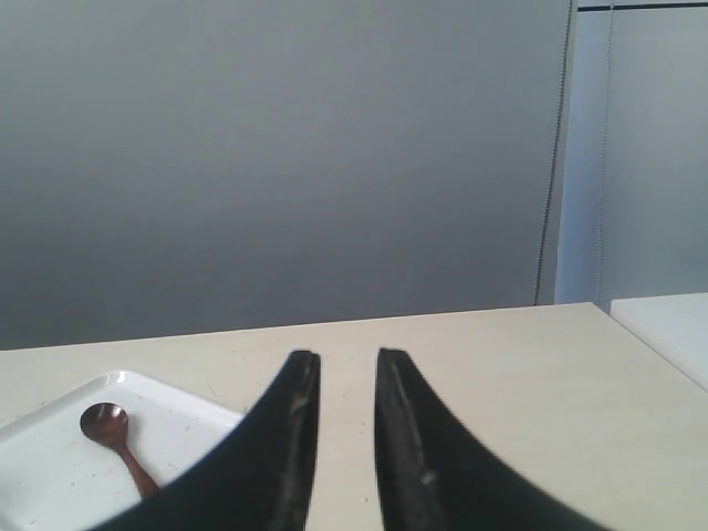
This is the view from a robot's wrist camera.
<question>How far is the spot at column 623, row 445 from where the picture was taken in millimetres?</question>
<answer>Around 469 mm.</answer>
<question>What's the camera depth reading for the spoon near column 114, row 439 in millimetres?</question>
<answer>Around 493 mm.</answer>
<question>Distance from camera to the spot at column 386, row 311 minus distance to the spot at column 532, row 386: what is it in millimetres?</question>
<answer>Around 450 mm.</answer>
<question>camera to the spot at column 217, row 341 distance pls
Report lengths in millimetres.</question>
<answer>Around 697 mm.</answer>
<question>Find which of the spot at column 28, row 399 and the spot at column 622, row 183 lies farther from the camera.</question>
<answer>The spot at column 622, row 183.</answer>
<question>If I drew a straight line from the spot at column 622, row 183 to the spoon near column 114, row 439, how long would it be in millimetres?</question>
<answer>Around 882 mm.</answer>
